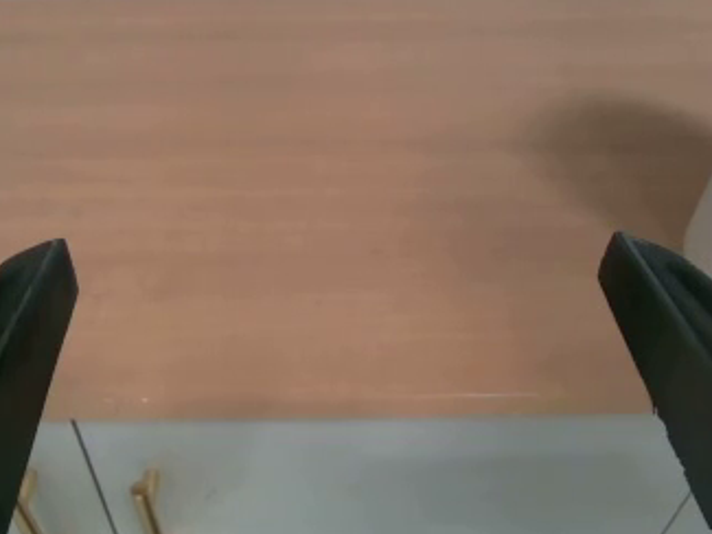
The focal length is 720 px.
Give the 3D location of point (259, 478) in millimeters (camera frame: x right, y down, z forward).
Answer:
(-58, 128, 421)

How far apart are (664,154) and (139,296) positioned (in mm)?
408

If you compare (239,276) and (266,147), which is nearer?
(239,276)

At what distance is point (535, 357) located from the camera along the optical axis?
409 mm

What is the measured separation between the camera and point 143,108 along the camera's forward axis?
0.59 meters

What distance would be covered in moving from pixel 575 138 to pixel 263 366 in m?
0.33

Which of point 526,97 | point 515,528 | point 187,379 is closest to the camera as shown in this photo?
point 187,379

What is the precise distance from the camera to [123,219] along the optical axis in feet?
1.59

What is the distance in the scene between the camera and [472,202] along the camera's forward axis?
0.51 m

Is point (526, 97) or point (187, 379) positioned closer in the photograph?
point (187, 379)

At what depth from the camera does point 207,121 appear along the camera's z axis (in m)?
0.58

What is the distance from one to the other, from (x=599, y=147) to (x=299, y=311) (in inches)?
11.44

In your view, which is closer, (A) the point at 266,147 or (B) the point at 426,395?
(B) the point at 426,395

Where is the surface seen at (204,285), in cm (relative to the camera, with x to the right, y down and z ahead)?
(-9.5, 1.2, 44.1)

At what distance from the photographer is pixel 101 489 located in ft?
1.39

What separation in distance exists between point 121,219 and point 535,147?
1.045 ft

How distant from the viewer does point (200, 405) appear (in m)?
0.37

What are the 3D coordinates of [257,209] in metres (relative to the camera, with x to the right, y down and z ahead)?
(-0.069, -0.041, 0.499)

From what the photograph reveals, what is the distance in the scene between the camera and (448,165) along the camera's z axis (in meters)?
0.55

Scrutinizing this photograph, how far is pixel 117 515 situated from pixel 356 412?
0.637ft

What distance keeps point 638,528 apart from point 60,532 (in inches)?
15.97

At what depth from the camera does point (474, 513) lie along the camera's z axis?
1.559 ft

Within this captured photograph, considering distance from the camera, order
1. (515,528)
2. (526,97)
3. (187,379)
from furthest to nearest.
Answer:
(526,97)
(515,528)
(187,379)
